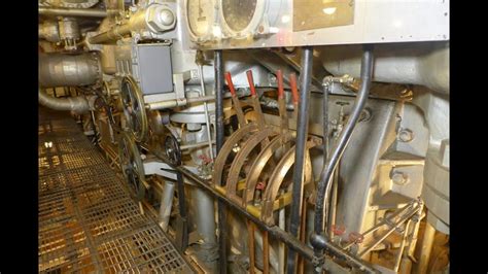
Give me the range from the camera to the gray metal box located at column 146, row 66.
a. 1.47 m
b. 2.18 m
b
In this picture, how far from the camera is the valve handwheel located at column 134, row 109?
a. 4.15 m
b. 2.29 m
b
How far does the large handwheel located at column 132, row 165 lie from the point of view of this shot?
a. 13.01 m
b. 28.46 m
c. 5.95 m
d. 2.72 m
d
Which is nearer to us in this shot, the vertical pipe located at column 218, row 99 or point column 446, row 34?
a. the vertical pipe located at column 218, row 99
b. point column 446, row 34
b
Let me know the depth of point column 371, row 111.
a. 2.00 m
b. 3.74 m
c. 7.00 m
a
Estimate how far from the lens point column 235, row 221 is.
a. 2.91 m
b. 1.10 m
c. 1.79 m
a
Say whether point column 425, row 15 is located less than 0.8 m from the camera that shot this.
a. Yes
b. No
b
